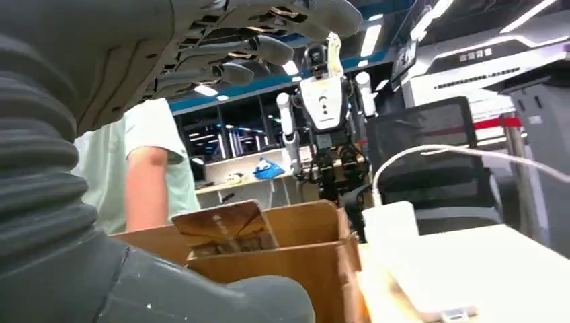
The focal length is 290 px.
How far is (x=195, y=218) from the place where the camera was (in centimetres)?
16.0

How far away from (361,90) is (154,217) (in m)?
1.974

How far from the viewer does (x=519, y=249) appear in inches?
13.42

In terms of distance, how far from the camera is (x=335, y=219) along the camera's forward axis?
0.184 m

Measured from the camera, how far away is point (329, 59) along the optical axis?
2253 mm

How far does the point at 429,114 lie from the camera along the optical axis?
1377mm

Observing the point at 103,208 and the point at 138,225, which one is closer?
the point at 138,225

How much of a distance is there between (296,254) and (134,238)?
12.6 cm

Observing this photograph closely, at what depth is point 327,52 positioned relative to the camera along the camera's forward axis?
2280 mm

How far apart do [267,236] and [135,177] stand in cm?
59.4

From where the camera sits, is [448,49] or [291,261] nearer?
[291,261]

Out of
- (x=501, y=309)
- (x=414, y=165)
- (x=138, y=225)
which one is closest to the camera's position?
(x=501, y=309)

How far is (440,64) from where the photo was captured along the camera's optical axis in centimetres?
532.2

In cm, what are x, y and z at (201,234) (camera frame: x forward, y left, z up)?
(16.5, 5.1, -3.9)

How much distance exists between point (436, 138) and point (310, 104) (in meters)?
1.112

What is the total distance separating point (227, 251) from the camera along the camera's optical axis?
0.557ft

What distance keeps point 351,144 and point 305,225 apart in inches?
85.83

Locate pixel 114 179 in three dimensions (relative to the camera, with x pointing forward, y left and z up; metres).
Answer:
(0.865, 0.534, -0.041)

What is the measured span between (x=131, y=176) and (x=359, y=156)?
1904mm

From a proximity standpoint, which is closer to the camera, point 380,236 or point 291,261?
point 291,261

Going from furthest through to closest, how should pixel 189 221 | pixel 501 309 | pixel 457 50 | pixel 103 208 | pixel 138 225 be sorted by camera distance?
pixel 457 50 → pixel 103 208 → pixel 138 225 → pixel 501 309 → pixel 189 221

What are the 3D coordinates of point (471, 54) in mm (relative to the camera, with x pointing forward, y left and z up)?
(5253, -3291, 2033)

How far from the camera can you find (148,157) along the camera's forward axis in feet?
2.244
